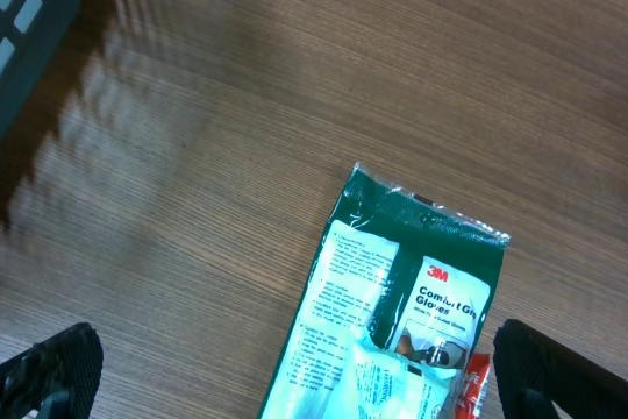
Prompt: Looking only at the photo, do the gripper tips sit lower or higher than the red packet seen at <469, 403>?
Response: Higher

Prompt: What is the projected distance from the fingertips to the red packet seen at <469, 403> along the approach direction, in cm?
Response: Around 9 cm

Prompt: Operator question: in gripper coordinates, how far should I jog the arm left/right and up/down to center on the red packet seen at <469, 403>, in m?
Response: 0.11 m right / 0.15 m down

